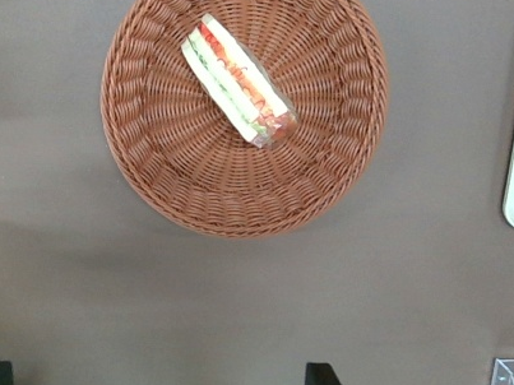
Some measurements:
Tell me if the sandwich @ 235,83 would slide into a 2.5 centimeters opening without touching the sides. No
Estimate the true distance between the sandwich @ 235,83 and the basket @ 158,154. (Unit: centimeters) 14.3 centimeters
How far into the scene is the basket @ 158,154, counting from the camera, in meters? 0.564 meters
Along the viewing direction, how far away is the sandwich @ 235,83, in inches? 18.0 inches
